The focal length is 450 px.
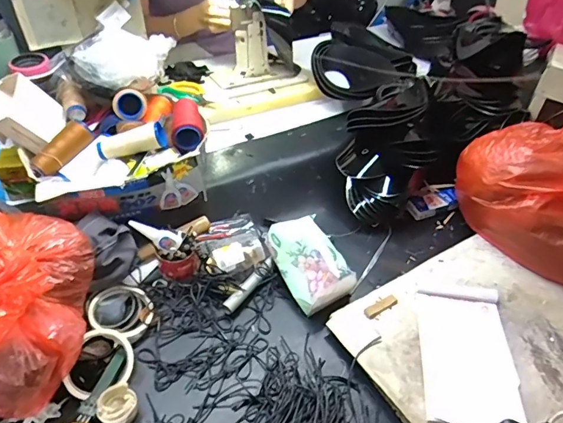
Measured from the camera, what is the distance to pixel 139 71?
2.585ft

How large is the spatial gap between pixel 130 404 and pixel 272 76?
0.772m

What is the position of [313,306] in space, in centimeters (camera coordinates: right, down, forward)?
(5.1, 14.9, 70.6)

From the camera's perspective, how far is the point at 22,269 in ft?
1.782

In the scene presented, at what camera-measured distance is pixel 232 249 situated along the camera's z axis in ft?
2.533

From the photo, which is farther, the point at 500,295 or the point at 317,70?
the point at 317,70

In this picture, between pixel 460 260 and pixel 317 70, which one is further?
pixel 317 70

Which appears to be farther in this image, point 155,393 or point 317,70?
point 317,70

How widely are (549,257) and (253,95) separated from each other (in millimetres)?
674

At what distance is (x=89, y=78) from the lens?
29.25 inches

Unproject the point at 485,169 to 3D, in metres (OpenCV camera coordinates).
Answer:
(0.358, -0.074, 0.777)

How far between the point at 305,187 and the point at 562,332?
0.491 m

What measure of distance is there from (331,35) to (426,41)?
0.271m

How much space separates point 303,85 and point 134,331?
0.682 meters

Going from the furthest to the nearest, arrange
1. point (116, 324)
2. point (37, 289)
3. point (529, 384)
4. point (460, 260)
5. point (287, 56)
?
1. point (287, 56)
2. point (460, 260)
3. point (116, 324)
4. point (529, 384)
5. point (37, 289)

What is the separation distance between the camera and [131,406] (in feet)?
1.978

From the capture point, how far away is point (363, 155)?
88.1cm

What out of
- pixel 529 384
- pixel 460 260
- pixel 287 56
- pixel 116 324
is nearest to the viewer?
pixel 529 384

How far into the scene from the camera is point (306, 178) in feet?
2.943

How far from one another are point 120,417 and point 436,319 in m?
0.479

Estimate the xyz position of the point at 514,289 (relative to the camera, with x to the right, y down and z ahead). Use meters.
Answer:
(0.391, 0.130, 0.747)

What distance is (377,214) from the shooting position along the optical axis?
85.6 centimetres

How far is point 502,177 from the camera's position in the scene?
0.751 m
